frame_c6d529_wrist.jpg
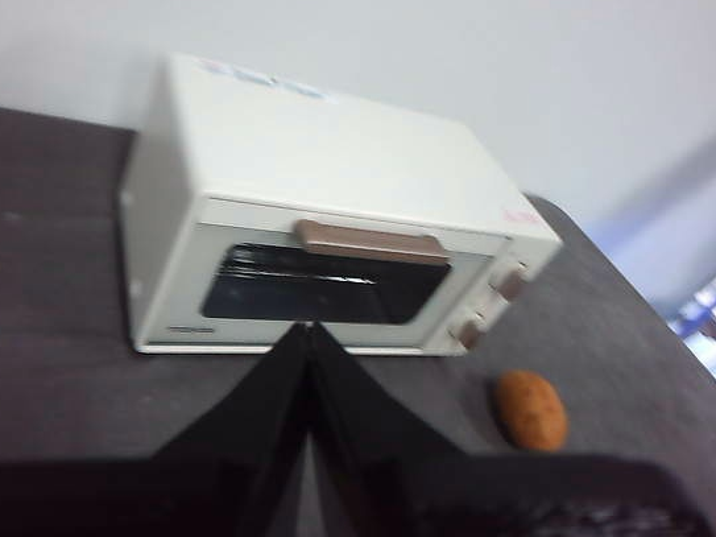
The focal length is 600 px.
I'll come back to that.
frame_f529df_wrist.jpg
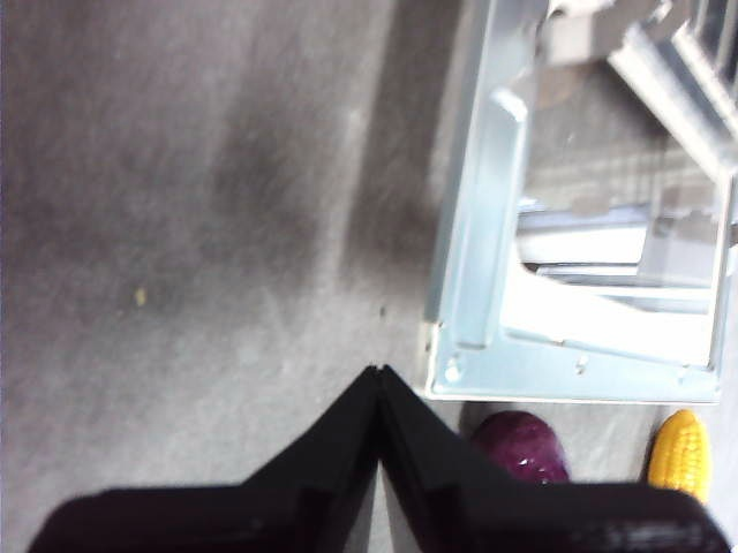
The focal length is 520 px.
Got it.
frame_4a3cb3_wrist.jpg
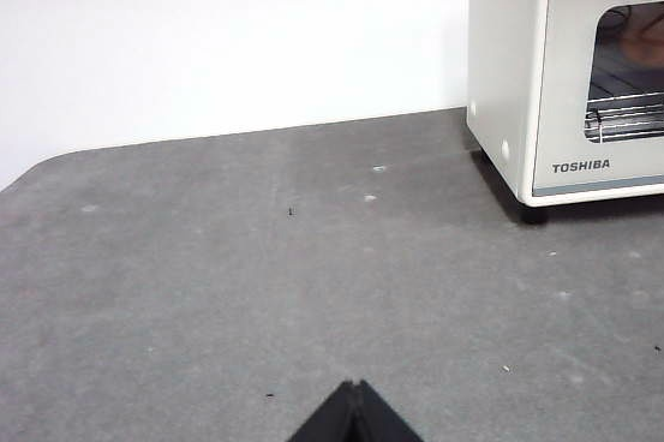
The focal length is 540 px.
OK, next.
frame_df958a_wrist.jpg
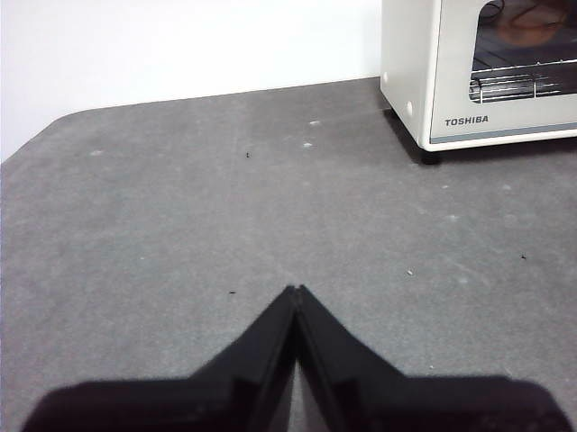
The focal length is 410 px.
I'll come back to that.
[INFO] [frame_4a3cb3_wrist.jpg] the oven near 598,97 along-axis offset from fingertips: 28.2 cm
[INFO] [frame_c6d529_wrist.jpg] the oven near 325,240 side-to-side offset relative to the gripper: right: 1.2 cm
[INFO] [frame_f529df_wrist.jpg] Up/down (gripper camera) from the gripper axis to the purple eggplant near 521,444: down
